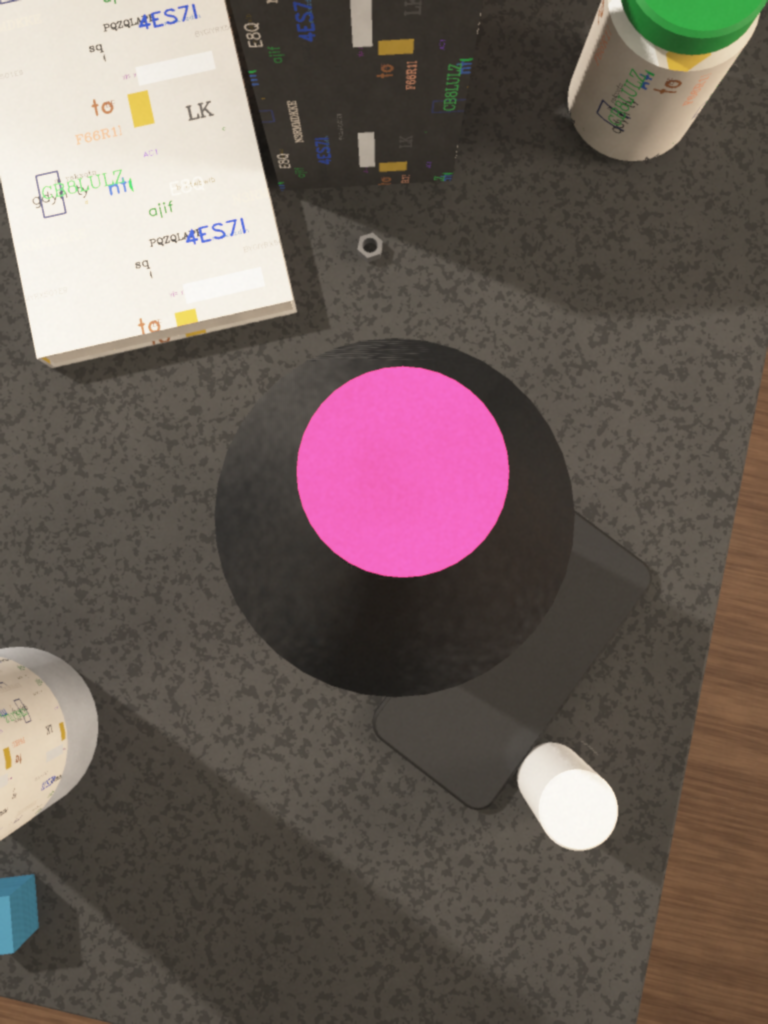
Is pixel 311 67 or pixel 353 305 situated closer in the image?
pixel 311 67

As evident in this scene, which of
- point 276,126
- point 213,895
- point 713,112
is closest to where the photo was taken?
point 276,126

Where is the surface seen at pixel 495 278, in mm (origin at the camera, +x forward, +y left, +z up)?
(430, -63, 132)

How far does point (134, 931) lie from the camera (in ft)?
1.317

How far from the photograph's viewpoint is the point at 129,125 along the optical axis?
417 millimetres

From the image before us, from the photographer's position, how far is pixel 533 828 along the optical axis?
406mm

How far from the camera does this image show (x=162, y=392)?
0.425 meters

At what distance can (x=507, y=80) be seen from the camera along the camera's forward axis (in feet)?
1.443

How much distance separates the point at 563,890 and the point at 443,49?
16.17 inches

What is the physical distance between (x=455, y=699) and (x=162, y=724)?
15.8cm

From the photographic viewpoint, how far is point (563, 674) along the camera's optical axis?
0.404 meters

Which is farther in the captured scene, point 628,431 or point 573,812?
point 628,431

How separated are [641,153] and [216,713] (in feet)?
1.265

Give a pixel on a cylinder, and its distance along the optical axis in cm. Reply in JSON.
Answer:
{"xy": [567, 797], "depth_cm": 35.0}

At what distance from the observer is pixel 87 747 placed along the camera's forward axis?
0.396 metres

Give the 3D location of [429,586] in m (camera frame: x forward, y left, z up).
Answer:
(0.135, -0.008, -0.013)

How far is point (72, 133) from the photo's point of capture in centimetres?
41.6

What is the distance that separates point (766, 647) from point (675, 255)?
0.898 meters
